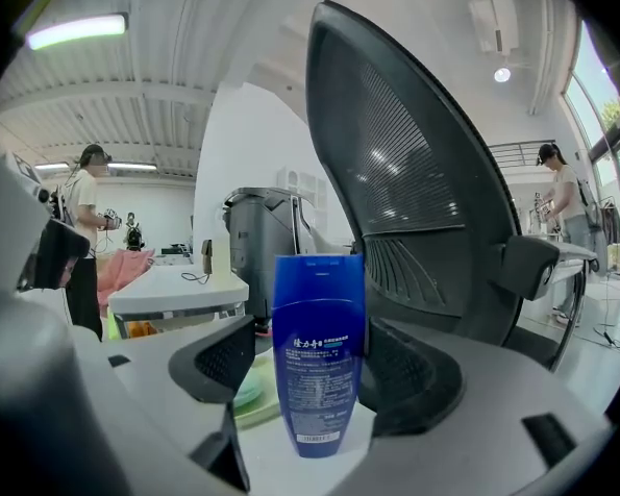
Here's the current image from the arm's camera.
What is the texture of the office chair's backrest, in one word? Mesh
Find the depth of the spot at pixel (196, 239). About 120 cm
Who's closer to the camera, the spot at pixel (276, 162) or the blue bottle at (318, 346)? The blue bottle at (318, 346)
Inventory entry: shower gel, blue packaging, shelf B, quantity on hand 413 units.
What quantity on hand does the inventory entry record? 413 units
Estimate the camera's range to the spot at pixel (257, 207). About 101 cm
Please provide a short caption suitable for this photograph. A robotic gripper works at a table in a bright indoor workspace.
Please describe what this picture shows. A gripper's two dark jaws are positioned around a blue bottle on a white surface, with a black office chair behind it and people standing in the background of a bright room.
